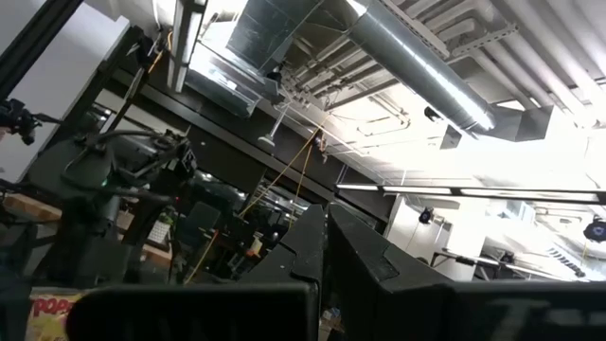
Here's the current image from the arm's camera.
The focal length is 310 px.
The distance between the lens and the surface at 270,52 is 2.967 metres.
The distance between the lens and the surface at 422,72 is 2.132 metres.
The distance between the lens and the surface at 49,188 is 0.296 metres.
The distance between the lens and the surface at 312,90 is 3.907 metres.
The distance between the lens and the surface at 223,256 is 4.485 metres.
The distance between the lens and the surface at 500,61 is 2.214 metres.
